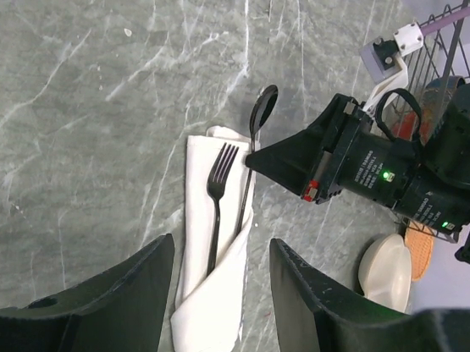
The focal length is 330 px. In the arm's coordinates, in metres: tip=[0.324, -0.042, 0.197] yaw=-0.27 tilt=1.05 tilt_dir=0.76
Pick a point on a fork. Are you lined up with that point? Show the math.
Fork: at (220, 169)
Spot straight below the gripper: (85, 218)
Gap right in the image ≈ 0.136 m
Gap up in the image ≈ 0.049 m
Image right, in the arm's axes = (cos(yaw), sin(yaw)) = (cos(-0.27), sin(-0.27)) = (0.964, -0.267)
Image up, in the arm's axes = (-sin(yaw), cos(yaw)) = (0.267, 0.964)
Move = gap right · image right + gap up · image up = 0.136 · (0.964, -0.267) + 0.049 · (0.267, 0.964) = (0.144, 0.011) m
New position = tip + move = (0.324, -0.042) + (0.144, 0.011) = (0.468, -0.031) m
Distance to move = √(0.144² + 0.011²) = 0.144 m
Lined up (within 0.02 m)? 0.144 ≥ 0.02, so no
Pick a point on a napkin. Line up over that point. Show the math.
Napkin: at (207, 317)
Spot straight below the gripper: (85, 218)
Gap right in the image ≈ 0.117 m
Gap up in the image ≈ -0.110 m
Image right, in the arm's axes = (cos(yaw), sin(yaw)) = (cos(-0.27), sin(-0.27)) = (0.964, -0.267)
Image up, in the arm's axes = (-sin(yaw), cos(yaw)) = (0.267, 0.964)
Move = gap right · image right + gap up · image up = 0.117 · (0.964, -0.267) + (-0.110) · (0.267, 0.964) = (0.083, -0.137) m
New position = tip + move = (0.324, -0.042) + (0.083, -0.137) = (0.407, -0.179) m
Distance to move = √(0.083² + (-0.137)²) = 0.160 m
Lined up already (within 0.02 m)? 0.160 ≥ 0.02, so no
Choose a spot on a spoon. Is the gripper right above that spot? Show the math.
Spoon: at (265, 103)
Spot straight below the gripper: (85, 218)
Gap right in the image ≈ 0.170 m
Gap up in the image ≈ 0.120 m
Image right, in the arm's axes = (cos(yaw), sin(yaw)) = (cos(-0.27), sin(-0.27)) = (0.964, -0.267)
Image up, in the arm's axes = (-sin(yaw), cos(yaw)) = (0.267, 0.964)
Move = gap right · image right + gap up · image up = 0.170 · (0.964, -0.267) + 0.120 · (0.267, 0.964) = (0.196, 0.070) m
New position = tip + move = (0.324, -0.042) + (0.196, 0.070) = (0.520, 0.028) m
Distance to move = √(0.196² + 0.070²) = 0.208 m
Lined up (within 0.02 m)? 0.208 ≥ 0.02, so no
